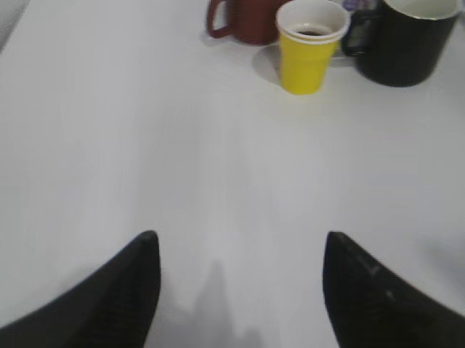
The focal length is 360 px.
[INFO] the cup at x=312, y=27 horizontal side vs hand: Right
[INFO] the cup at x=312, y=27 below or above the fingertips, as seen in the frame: Above
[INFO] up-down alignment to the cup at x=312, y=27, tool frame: Up by 73 mm
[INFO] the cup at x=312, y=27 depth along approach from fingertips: 318 mm
